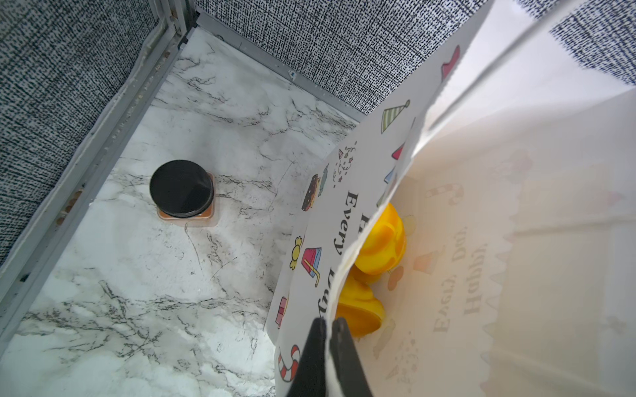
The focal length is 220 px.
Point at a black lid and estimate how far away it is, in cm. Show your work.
Location: (182, 191)
Opposite edges: (181, 159), (181, 217)
Size in pixels = 217 - 159 = 58 px
Physical size ≈ 4.3 cm
Depth = focal length * physical size / size in pixels = 220 * 4.3 / 58 = 16.3 cm
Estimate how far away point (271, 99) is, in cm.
33.0
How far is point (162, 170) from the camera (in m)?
0.171
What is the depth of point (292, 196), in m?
0.316
